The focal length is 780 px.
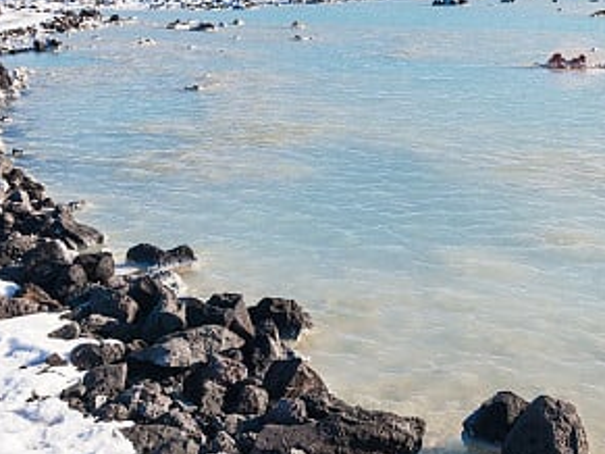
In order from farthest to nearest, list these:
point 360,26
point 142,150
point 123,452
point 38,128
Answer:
point 360,26
point 38,128
point 142,150
point 123,452

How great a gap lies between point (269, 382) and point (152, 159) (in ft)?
38.3

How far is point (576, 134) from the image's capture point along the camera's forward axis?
62.8 ft

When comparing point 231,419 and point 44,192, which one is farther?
point 44,192

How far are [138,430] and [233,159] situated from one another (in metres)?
11.6

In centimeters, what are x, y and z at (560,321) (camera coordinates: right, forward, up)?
(311, 924, -112)

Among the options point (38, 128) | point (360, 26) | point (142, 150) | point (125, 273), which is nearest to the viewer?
point (125, 273)

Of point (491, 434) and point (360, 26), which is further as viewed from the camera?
point (360, 26)

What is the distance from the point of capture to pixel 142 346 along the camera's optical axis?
837cm

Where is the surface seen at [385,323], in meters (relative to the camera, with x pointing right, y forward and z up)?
(1.04, 9.57, -1.15)

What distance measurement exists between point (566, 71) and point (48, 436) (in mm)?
28629

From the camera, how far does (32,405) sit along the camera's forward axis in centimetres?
721

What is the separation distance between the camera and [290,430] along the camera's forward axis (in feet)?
22.3

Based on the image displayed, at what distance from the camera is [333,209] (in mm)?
13930

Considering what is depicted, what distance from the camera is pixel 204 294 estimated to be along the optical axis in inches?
420

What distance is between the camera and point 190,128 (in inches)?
859

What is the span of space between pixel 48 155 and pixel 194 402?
13523mm

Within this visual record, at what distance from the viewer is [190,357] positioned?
798cm

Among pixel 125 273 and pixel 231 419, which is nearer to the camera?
pixel 231 419

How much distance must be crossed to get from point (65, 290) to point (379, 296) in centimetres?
389

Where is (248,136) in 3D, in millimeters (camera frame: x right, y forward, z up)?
(-1347, 20318, 2391)

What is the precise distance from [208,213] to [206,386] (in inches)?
271

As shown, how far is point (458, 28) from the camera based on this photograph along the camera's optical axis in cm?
5828
